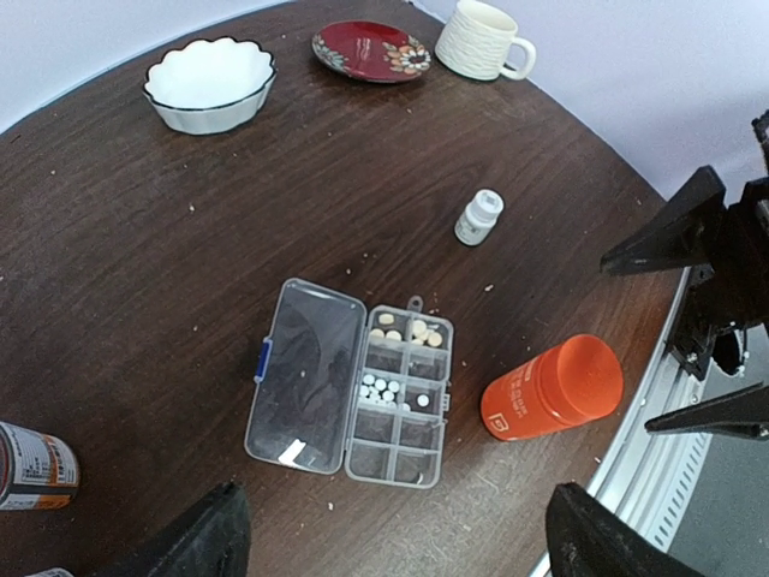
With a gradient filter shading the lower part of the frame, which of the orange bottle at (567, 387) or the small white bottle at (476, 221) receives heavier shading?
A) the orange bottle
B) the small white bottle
A)
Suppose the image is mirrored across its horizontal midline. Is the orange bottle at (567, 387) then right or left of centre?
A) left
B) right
B)
